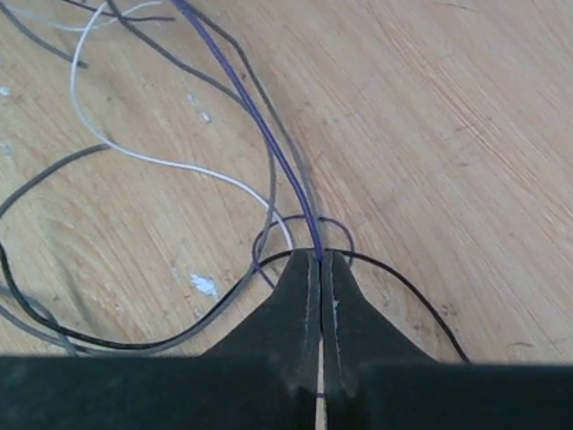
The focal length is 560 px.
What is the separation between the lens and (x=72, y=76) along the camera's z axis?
1.088ft

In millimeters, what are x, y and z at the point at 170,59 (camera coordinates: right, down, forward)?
(-72, -97, 351)

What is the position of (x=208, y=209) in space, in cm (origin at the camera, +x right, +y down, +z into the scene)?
(-4.2, -0.3, 30.5)

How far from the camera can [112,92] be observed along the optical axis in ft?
1.087

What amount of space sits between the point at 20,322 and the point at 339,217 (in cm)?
16.6

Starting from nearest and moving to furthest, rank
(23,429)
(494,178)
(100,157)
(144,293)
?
(23,429) < (144,293) < (100,157) < (494,178)

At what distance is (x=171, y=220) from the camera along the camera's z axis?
0.298 m

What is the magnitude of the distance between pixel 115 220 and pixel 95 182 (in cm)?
2.5

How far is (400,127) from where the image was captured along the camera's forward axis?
1.165ft

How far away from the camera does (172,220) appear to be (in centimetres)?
29.8

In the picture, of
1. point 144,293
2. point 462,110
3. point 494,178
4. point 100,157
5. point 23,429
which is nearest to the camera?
point 23,429

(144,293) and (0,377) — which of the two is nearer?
(0,377)

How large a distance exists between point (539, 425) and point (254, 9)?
389 mm

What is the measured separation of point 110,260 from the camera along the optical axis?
28.2cm

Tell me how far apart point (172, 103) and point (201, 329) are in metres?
0.139

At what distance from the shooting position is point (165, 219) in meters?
0.298

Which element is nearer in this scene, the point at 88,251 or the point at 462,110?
the point at 88,251

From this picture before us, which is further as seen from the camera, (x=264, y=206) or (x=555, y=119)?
(x=555, y=119)

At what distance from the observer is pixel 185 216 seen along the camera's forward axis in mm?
301

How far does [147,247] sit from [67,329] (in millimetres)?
53

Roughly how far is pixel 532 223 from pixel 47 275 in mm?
276

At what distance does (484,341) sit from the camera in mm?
293

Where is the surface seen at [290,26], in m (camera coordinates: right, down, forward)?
(0.003, -0.132, 0.383)
